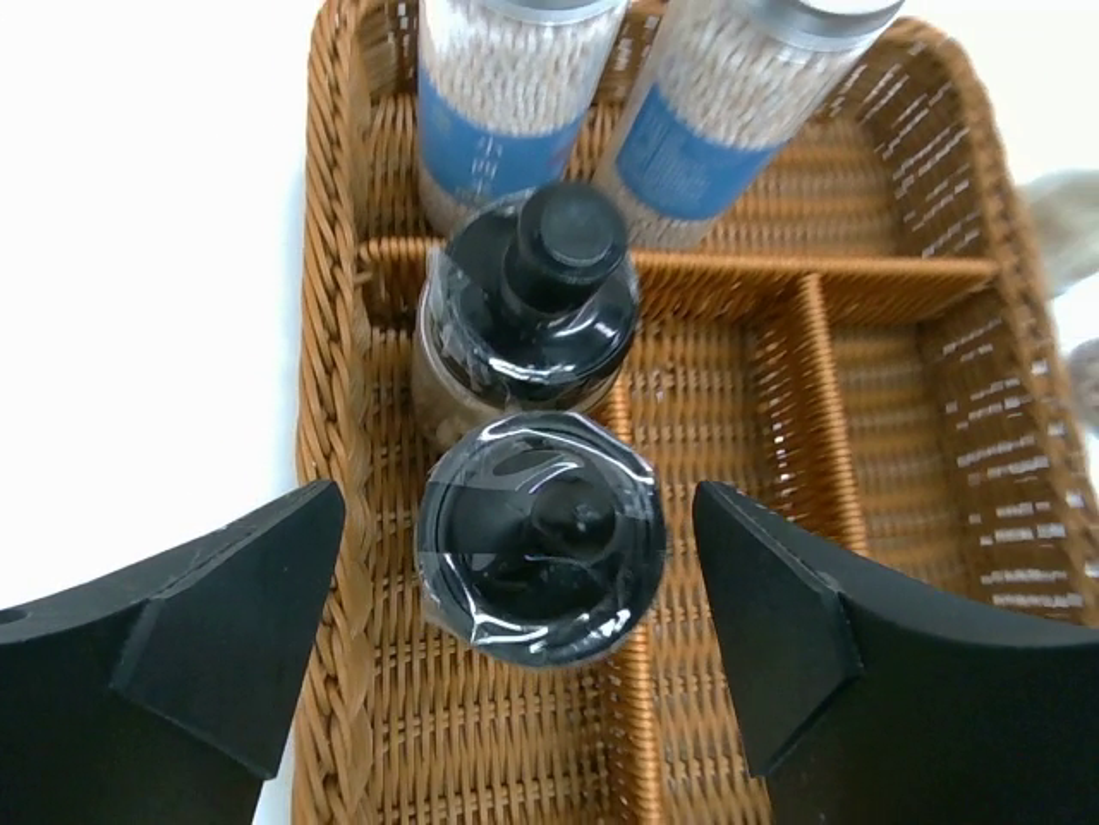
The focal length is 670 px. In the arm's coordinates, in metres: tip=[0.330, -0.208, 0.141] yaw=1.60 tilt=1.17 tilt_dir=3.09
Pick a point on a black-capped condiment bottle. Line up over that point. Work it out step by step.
Black-capped condiment bottle: pixel (540, 528)
Spot straight below the gripper: (509, 502)
Gap right in the picture ≈ 0.002 m
Gap up in the picture ≈ -0.009 m
Picture right, in the arm's axes = (cos(yaw), sin(yaw)) = (cos(1.60), sin(1.60)) = (-0.029, 1.000)
Picture up, in the arm's axes = (-sin(yaw), cos(yaw)) = (-1.000, -0.029)
Move = gap right × picture right + gap up × picture up = 0.002 × (-0.029, 1.000) + (-0.009) × (-1.000, -0.029) = (0.009, 0.002) m
Goal = tip + move = (0.330, -0.208) + (0.009, 0.002) = (0.339, -0.206) m
Distance to move = √(0.009² + 0.002²) = 0.009 m
Lined up before the move (within 0.02 m)? 0.009 < 0.02, so yes
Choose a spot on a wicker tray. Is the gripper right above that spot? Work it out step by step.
Wicker tray: pixel (856, 368)
Spot straight below the gripper: (509, 502)
Gap right in the picture ≈ 0.182 m
Gap up in the picture ≈ 0.087 m
Picture right, in the arm's axes = (cos(yaw), sin(yaw)) = (cos(1.60), sin(1.60)) = (-0.029, 1.000)
Picture up, in the arm's axes = (-sin(yaw), cos(yaw)) = (-1.000, -0.029)
Move = gap right × picture right + gap up × picture up = 0.182 × (-0.029, 1.000) + 0.087 × (-1.000, -0.029) = (-0.092, 0.179) m
Goal = tip + move = (0.330, -0.208) + (-0.092, 0.179) = (0.238, -0.029) m
Distance to move = √((-0.092)² + 0.179²) = 0.201 m
Lined up (within 0.02 m)? 0.201 ≥ 0.02, so no
